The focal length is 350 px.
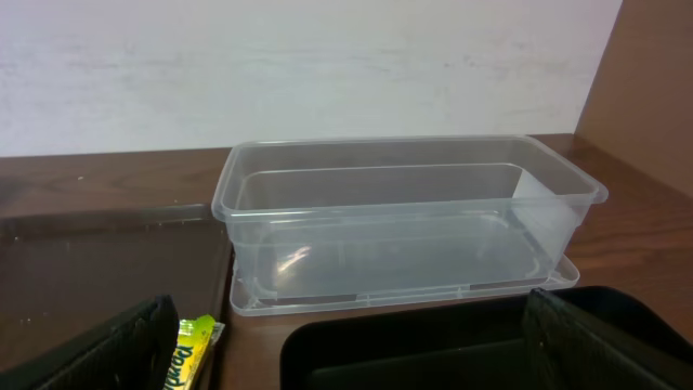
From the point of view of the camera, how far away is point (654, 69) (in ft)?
1.711

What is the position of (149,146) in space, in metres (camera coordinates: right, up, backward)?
(-0.321, 0.078, -0.582)

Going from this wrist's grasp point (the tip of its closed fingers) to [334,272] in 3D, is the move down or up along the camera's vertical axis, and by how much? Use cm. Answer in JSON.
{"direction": "down", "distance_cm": 3.2}

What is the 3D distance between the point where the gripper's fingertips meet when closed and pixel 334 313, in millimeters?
215

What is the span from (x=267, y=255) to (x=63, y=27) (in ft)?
1.577

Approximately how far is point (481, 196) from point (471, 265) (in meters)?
0.128

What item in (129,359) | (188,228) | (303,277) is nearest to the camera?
(129,359)

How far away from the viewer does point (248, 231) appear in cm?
26.2

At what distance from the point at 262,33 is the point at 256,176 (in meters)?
0.275

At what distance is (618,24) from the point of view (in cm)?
57.5

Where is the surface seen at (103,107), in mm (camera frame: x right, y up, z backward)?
(-374, 134, -543)

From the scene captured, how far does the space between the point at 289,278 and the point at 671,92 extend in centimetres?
59.6

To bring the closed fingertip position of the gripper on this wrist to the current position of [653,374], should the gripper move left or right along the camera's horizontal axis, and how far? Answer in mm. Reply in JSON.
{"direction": "right", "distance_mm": 50}

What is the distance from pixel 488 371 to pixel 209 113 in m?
0.519

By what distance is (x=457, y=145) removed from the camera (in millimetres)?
373

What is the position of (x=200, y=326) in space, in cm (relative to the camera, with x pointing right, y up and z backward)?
(-10.4, -9.7, -25.6)

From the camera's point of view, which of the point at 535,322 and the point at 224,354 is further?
the point at 224,354

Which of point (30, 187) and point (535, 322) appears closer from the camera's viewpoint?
point (535, 322)

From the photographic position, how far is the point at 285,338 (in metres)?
0.279

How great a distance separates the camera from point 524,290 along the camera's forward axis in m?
0.321

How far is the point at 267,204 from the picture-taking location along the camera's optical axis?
0.376 meters

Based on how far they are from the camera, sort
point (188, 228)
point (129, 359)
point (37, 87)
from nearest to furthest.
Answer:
point (129, 359), point (188, 228), point (37, 87)

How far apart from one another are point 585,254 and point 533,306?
35.3cm

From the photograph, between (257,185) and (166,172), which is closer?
(257,185)

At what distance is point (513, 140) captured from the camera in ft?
1.239

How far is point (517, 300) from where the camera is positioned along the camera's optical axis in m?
0.258

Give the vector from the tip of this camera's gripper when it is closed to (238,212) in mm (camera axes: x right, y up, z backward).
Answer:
(-75, 21, -158)
